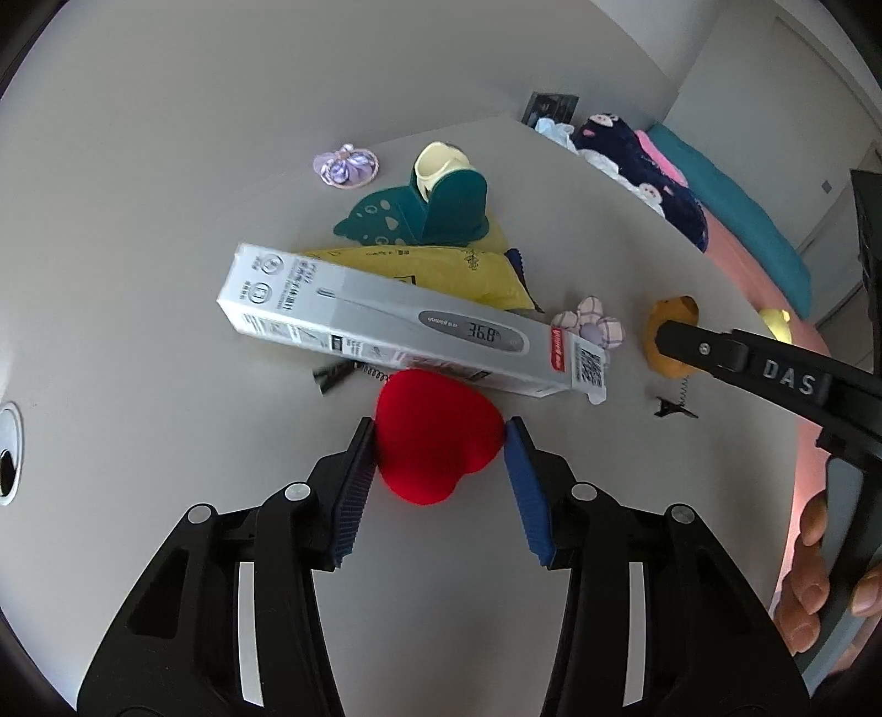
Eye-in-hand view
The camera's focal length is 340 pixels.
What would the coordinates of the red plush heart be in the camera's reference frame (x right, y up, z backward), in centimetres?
(-0.2, -2.7, -10.8)
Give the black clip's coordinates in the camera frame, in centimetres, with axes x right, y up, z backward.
(-4.6, -1.1, -13.9)
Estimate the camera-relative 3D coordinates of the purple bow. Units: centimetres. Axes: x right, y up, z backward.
(-6.6, 12.9, -20.0)
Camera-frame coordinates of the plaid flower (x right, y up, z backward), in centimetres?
(7.9, 1.4, -16.5)
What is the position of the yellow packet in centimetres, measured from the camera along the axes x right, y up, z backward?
(-0.3, 3.8, -15.7)
